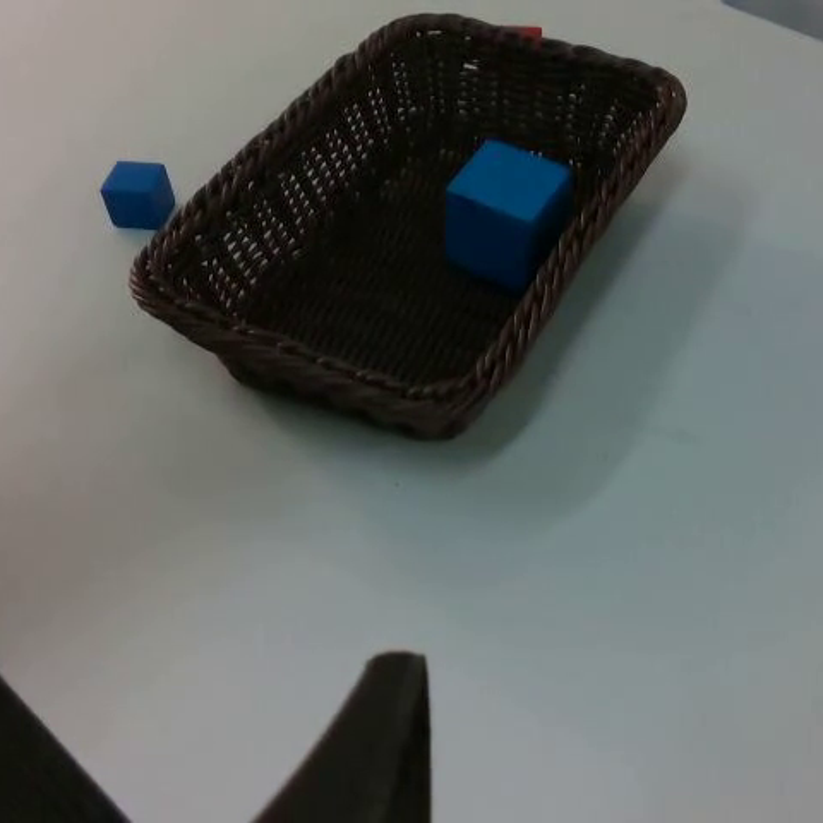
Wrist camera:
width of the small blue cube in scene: 4.0 cm.
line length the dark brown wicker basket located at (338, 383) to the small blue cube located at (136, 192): 23.0 cm.
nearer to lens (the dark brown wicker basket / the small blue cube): The dark brown wicker basket.
